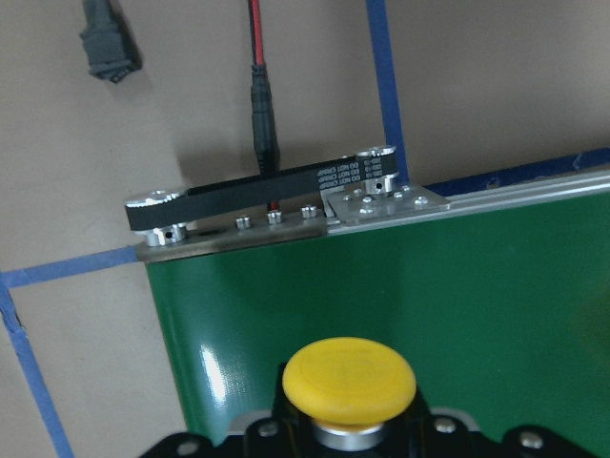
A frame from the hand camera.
whats the distance gripper tips -> the yellow button
Measure in mm. Digits only.
Answer: 33
